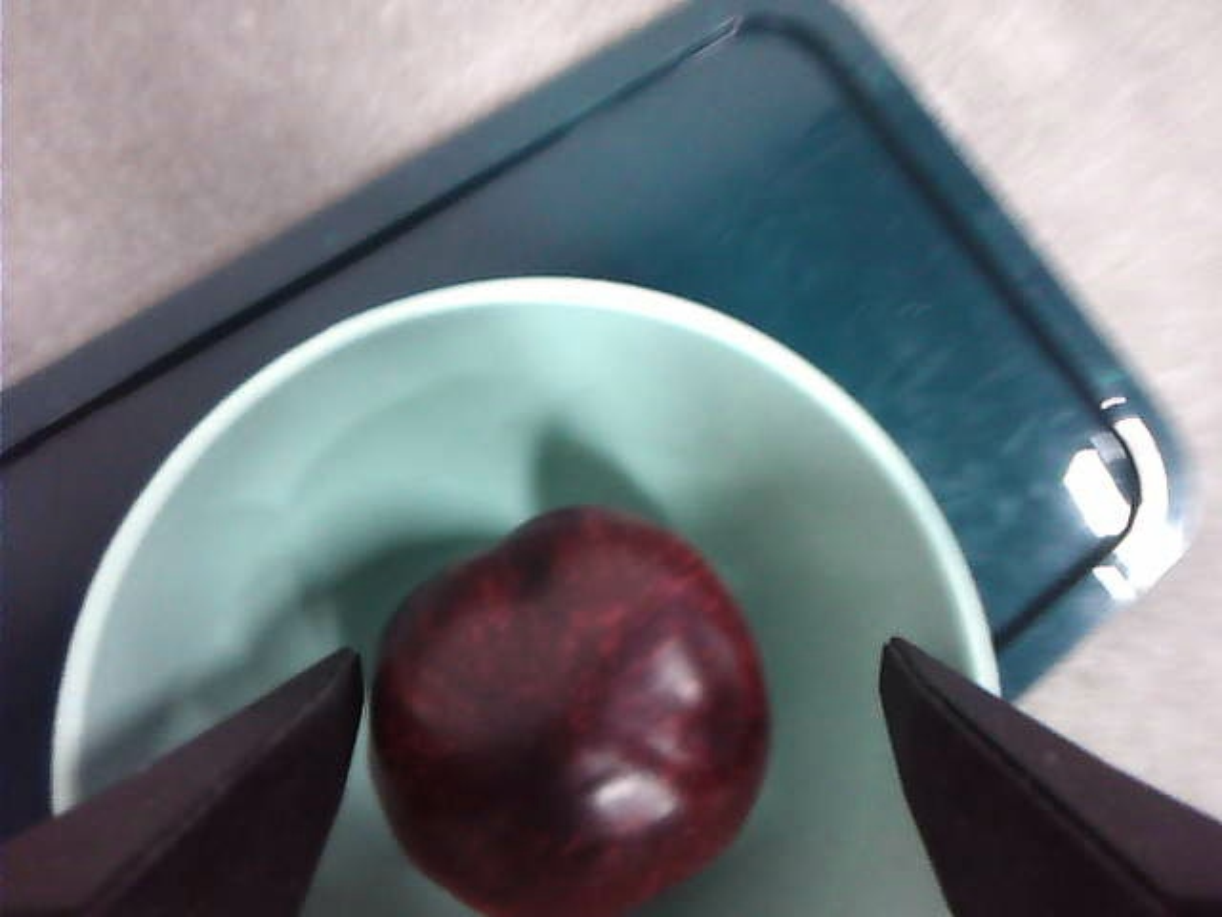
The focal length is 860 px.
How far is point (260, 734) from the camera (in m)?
0.096
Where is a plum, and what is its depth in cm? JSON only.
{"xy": [569, 707], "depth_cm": 11.1}
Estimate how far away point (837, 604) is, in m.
0.146
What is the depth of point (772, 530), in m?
0.154
